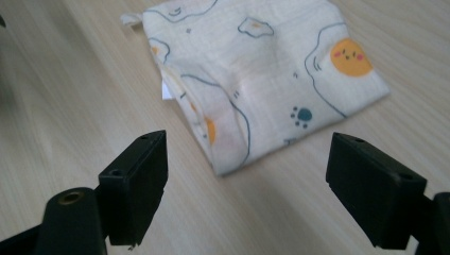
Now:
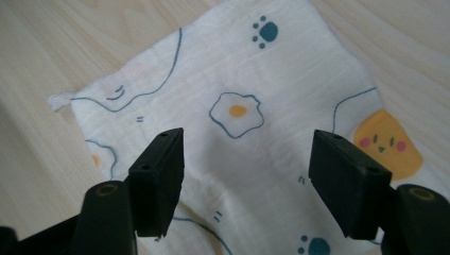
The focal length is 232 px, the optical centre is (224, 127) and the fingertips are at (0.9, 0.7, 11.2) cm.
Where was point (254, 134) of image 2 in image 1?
[267, 39]
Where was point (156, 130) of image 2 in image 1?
[199, 39]
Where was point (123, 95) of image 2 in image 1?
[180, 13]
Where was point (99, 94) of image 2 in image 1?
[164, 9]
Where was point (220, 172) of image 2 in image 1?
[242, 61]
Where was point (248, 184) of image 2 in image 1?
[260, 71]
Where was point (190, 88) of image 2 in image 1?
[226, 14]
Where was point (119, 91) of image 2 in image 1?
[177, 11]
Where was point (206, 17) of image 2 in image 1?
out of view
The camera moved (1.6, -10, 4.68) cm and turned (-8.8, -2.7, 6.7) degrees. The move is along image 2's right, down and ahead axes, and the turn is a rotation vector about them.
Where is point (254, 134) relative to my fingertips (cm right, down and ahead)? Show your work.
In image 1: (267, 39)
Lens distortion: small
Corrected for the turn = (267, 39) rotated by (8.8, 2.7, -6.7) degrees = (268, -11)
Shift in y = -11 - 134 = -145 px
Pixels from centre = -11 - 127 = -138 px
Depth = (focal length × move down - pixels from centre × move ahead) / shift = (232 × (-10) - (-138) × 4.68) / (-145) = (-2320 - (-645.84)) / (-145) = -1674.16 / (-145) = 11.5 cm
Right of the camera = (x - centre x) × depth / focal length = (254 - 224) × 11.5 / 232 = 1.5 cm
Down from the camera = (y - centre y) × depth / focal length = (134 - 127) × 11.5 / 232 = 0.3 cm
From the fingertips = (right, down, depth) - fingertips = (1.5, 0.3, 11.5) - (0.9, 0.7, 11.2) = (0.6, -0.4, 0.3) cm
Between the fingers? yes
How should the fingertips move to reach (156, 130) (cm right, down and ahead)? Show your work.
In image 1: (199, 39)
Lens distortion: small
Corrected for the turn = (199, 39) rotated by (8.8, 2.7, -6.7) degrees = (196, -1)
Shift in y = -1 - 130 = -131 px
Pixels from centre = -1 - 127 = -128 px
Depth = (focal length × move down - pixels from centre × move ahead) / shift = (232 × (-10) - (-128) × 4.68) / (-131) = (-2320 - (-599.04)) / (-131) = -1720.96 / (-131) = 13.1 cm
Right of the camera = (x - centre x) × depth / focal length = (156 - 224) × 13.1 / 232 = -3.8 cm
Down from the camera = (y - centre y) × depth / focal length = (130 - 127) × 13.1 / 232 = 0.2 cm
From the fingertips = (right, down, depth) - fingertips = (-3.8, 0.2, 13.1) - (0.9, 0.7, 11.2) = (-4.7, -0.5, 1.9) cm
Between the fingers? no
